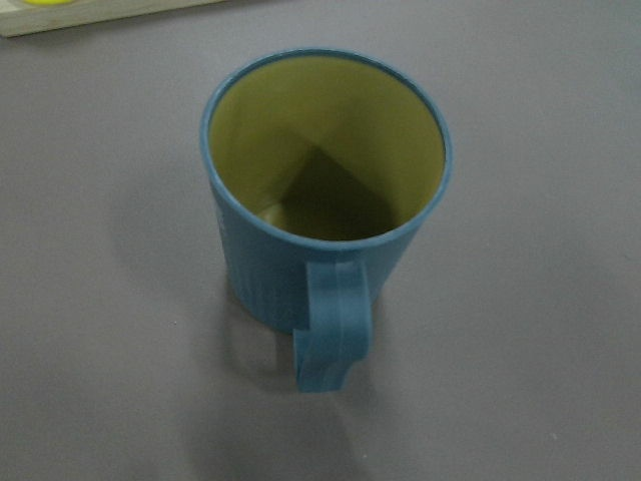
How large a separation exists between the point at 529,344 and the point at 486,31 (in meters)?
0.235

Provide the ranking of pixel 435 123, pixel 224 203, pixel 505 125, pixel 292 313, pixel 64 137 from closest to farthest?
pixel 224 203
pixel 435 123
pixel 292 313
pixel 64 137
pixel 505 125

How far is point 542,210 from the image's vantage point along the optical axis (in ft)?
0.880

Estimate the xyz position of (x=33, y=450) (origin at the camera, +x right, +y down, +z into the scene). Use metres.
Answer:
(-0.113, 0.082, 0.182)

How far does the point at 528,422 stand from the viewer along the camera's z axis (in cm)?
20.9

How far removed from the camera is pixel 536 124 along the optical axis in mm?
301

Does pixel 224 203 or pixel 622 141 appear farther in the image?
pixel 622 141

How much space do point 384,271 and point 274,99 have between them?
78 mm

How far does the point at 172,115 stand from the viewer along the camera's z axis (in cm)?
27.1

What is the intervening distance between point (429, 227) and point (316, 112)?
0.098 m

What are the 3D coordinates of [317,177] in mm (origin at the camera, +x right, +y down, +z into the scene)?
(-1, -32, 228)

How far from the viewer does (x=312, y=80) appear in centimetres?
17.8

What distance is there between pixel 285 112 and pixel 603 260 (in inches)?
7.62

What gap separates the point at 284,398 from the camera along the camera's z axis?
20.3cm

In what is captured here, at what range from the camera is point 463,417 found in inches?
8.17

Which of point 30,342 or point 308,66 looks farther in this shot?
point 30,342

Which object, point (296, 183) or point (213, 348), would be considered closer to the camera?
point (213, 348)

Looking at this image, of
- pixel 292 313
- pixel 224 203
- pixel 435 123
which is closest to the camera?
pixel 224 203

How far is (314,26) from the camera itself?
0.322 meters

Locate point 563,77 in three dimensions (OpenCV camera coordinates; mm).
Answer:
(170, -116, 327)

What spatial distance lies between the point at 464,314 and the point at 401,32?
0.210 m

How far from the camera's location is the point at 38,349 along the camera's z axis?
201mm

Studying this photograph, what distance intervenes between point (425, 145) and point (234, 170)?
7.7cm
